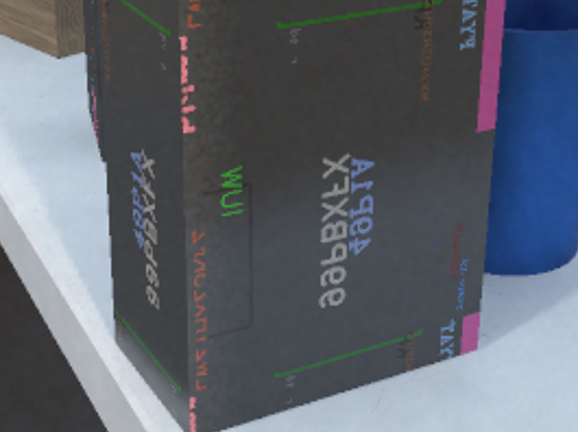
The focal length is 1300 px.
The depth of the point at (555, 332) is 43 centimetres.
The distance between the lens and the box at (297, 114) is 35 centimetres.
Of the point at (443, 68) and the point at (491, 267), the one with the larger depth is the point at (491, 267).
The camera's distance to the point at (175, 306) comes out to 36 centimetres.
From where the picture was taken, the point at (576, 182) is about 45 centimetres away.
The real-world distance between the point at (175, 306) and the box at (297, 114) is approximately 6 centimetres.
